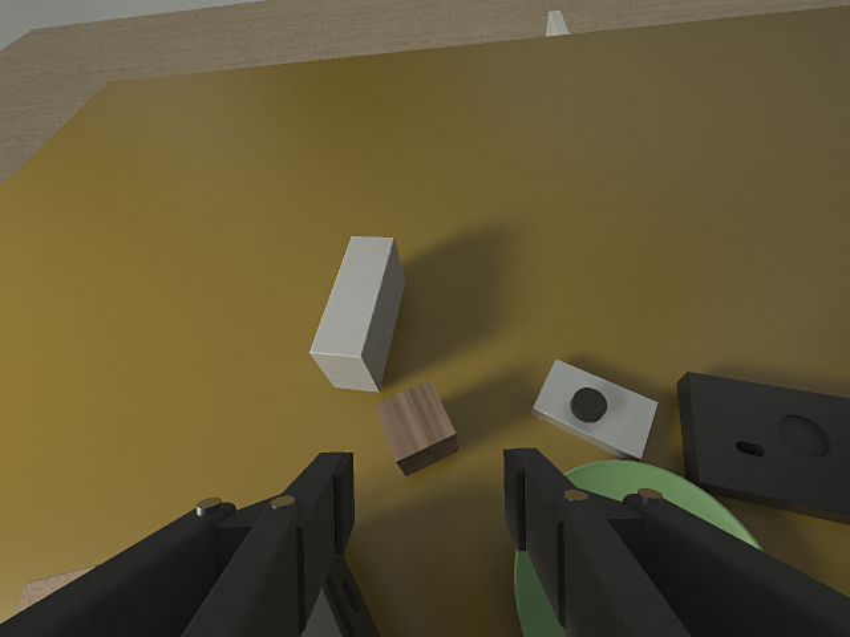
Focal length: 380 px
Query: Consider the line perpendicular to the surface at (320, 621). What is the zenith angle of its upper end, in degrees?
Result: 0°
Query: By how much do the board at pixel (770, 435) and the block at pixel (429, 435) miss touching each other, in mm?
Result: 144 millimeters
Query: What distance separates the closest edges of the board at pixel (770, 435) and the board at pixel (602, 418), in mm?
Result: 17 millimeters
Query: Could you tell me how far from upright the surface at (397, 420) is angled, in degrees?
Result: 90°
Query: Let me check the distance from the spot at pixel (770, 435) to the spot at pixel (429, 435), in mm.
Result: 209 millimeters
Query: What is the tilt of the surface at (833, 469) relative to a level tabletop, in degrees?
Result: 0°
